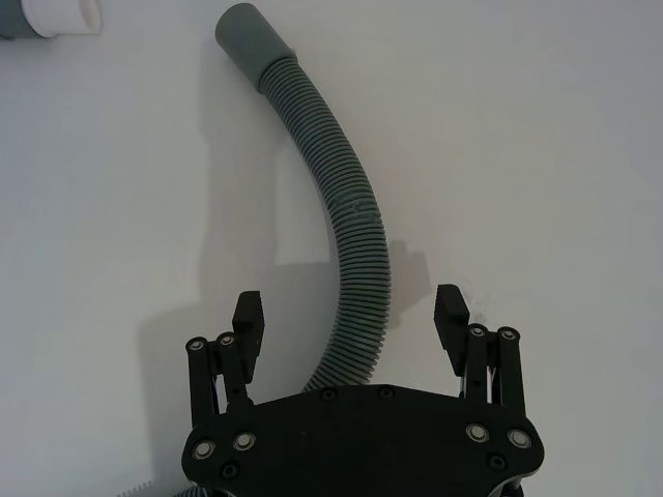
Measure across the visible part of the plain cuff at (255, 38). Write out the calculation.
Real size ~ 2.5 cm
Endpoints: (231, 59), (271, 26)
Apparent size = sqrt((271 - 231)**2 + (59 - 26)**2) = 52 px
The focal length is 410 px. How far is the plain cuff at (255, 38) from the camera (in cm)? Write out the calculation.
Distance from the camera = focal length * real size / apparent size = 410 * 2.5 / 52 = 19.7 cm
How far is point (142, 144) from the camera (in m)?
0.200
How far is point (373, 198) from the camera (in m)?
0.178
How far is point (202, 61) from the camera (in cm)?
20.4
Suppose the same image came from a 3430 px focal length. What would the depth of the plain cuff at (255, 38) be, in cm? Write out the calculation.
Distance from the camera = focal length * real size / apparent size = 3430 * 2.5 / 52 = 164.9 cm
